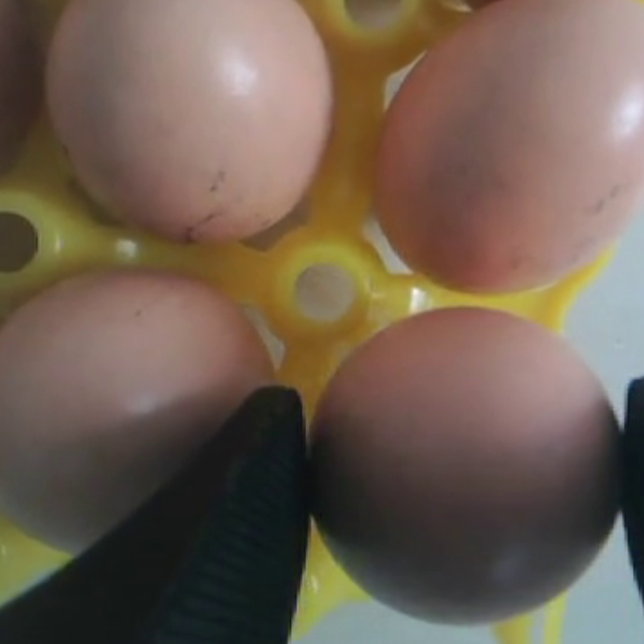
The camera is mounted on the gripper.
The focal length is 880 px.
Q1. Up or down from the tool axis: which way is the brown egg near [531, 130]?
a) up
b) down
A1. a) up

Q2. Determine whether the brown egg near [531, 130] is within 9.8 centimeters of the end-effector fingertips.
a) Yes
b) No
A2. a) Yes

